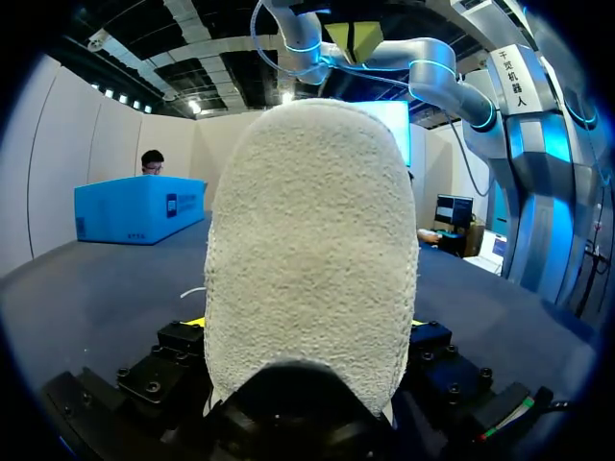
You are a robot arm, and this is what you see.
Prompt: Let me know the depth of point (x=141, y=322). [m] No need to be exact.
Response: 0.12 m

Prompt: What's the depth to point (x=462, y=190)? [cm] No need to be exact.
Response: 228 cm

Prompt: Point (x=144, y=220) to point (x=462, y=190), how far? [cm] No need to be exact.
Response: 334 cm

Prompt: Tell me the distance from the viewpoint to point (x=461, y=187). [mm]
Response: 2286 mm

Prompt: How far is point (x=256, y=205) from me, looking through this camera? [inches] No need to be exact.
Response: 2 in

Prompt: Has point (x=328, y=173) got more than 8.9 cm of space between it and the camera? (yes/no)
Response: no

